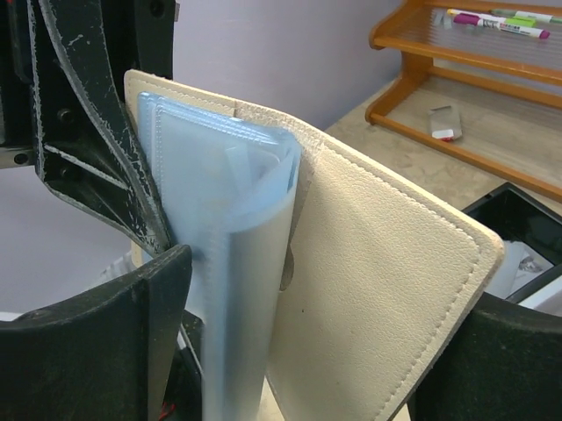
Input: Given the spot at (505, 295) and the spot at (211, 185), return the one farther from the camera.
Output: The spot at (505, 295)
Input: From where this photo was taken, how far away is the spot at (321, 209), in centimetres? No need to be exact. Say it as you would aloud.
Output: Eleven centimetres
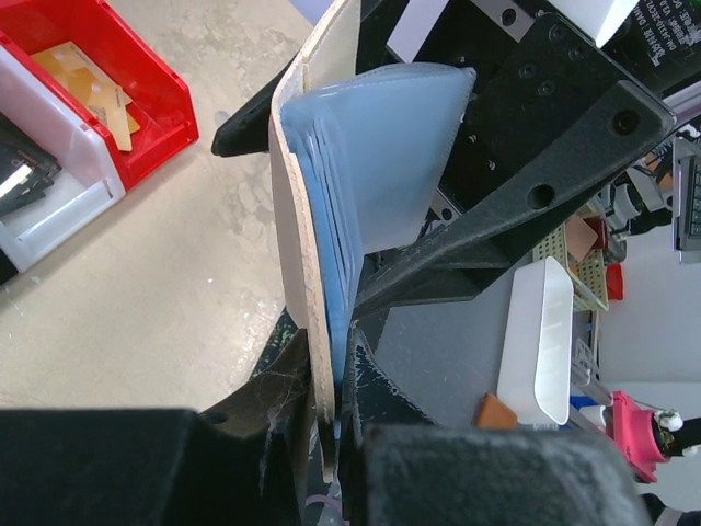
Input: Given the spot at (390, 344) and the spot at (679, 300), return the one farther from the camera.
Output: The spot at (679, 300)
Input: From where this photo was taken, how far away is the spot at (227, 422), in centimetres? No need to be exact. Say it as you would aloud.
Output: Seven centimetres
